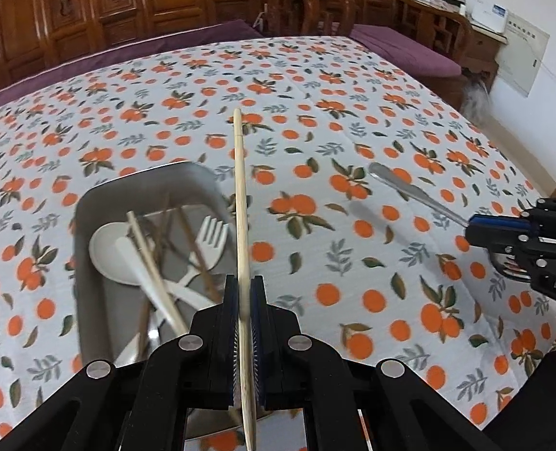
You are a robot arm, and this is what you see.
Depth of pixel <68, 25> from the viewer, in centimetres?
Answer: 78.2 cm, roughly.
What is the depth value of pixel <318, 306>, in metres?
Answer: It's 0.230 m away.
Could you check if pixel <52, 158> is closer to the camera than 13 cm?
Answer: No.
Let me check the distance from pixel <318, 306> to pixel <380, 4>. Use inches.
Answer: It comes to 64.7 in.
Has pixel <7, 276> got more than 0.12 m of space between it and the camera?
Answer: Yes.
